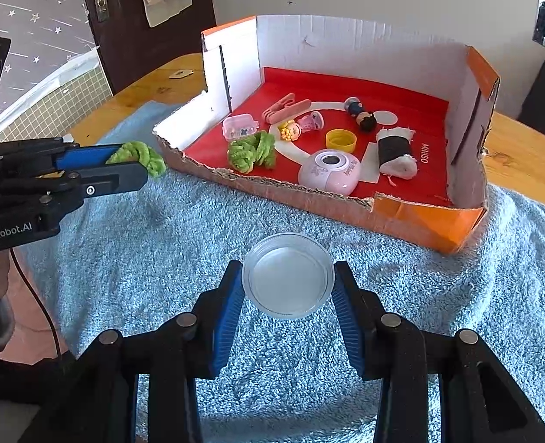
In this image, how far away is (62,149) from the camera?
0.14m

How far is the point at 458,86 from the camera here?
0.22 m

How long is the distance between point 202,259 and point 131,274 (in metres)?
0.06

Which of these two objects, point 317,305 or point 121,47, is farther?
point 121,47

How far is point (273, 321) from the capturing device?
159 mm

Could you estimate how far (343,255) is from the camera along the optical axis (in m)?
0.18

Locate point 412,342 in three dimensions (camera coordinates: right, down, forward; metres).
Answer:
(0.040, 0.036, 0.064)

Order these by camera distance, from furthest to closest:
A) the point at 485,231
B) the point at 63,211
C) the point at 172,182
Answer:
the point at 172,182, the point at 485,231, the point at 63,211

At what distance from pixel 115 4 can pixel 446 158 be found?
4.220 feet

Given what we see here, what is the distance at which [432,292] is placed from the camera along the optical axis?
0.497 ft

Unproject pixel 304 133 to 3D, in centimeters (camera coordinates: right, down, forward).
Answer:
(3.3, -9.1, 26.6)

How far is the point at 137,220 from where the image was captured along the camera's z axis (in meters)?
0.22

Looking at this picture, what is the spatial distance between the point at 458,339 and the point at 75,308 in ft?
0.82

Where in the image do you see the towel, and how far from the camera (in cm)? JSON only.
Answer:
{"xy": [484, 293], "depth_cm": 13.7}

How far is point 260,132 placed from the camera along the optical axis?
0.733 feet

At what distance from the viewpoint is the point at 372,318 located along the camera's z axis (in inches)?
3.10

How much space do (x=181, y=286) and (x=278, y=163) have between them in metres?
0.14

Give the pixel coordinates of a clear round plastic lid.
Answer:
(288, 282)

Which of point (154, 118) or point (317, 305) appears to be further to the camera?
point (154, 118)
